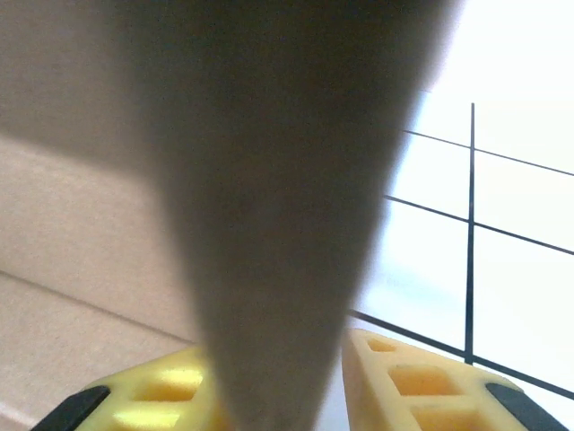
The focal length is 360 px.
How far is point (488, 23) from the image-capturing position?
1.162 ft

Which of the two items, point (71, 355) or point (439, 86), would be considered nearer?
point (71, 355)

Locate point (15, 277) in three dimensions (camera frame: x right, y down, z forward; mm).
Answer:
(-137, 30, 177)

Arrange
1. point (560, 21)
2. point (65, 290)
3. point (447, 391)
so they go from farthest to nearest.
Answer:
point (560, 21) > point (65, 290) > point (447, 391)

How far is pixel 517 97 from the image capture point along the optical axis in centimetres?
37.7

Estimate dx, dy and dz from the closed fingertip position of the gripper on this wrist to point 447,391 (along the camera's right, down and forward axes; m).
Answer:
(0.028, -0.003, -0.028)

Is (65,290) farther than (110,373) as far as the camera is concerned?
Yes

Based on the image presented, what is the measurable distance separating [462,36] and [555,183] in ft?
0.620

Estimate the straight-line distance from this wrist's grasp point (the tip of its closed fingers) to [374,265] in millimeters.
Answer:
119

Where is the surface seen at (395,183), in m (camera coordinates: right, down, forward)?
(0.080, -0.026, 0.259)

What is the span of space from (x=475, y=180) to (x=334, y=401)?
0.205 meters

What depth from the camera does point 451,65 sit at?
0.383m

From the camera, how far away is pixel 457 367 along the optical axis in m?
0.068

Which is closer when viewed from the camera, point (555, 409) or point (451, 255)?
point (555, 409)

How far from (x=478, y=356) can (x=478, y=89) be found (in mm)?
324

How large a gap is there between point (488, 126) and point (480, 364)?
0.251 metres

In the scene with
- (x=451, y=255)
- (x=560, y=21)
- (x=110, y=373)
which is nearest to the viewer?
(x=110, y=373)

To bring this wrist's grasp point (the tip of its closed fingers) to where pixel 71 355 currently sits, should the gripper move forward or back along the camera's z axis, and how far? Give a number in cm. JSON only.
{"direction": "forward", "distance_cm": 5.9}

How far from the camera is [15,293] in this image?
17.1cm

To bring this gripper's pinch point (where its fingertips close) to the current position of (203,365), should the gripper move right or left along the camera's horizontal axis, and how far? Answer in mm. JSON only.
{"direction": "left", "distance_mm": 19}

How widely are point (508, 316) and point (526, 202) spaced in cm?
11.1

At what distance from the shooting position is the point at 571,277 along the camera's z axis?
0.207 m

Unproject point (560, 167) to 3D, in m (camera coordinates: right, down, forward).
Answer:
(0.229, -0.043, 0.293)

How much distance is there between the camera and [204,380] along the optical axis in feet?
0.218

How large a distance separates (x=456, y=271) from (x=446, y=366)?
150mm

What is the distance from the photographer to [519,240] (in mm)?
226

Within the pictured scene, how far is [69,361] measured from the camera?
5.92 inches
